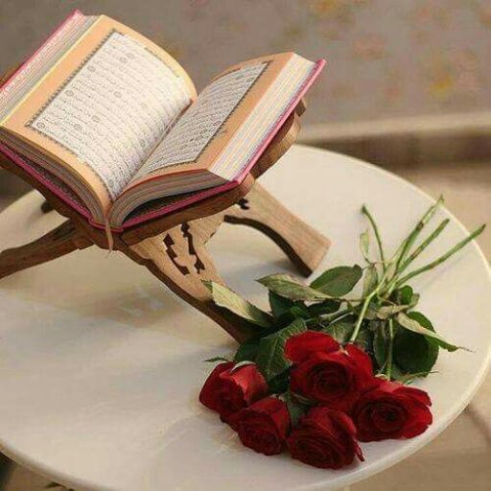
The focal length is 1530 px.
Prompt: Estimate the distance that separates the bouquet of red roses located at (332, 358) and the wooden stand leg located at (198, 266). Roughly is fine.
Response: ~0.2 metres

Prompt: Ranking the wooden stand leg located at (198, 266) and the bouquet of red roses located at (332, 358) by distance from the camera, which comes out farther?
Response: The wooden stand leg

Prompt: Determine whether the bouquet of red roses located at (332, 358) is narrower than 0.067 metres. (yes/no)
Response: No

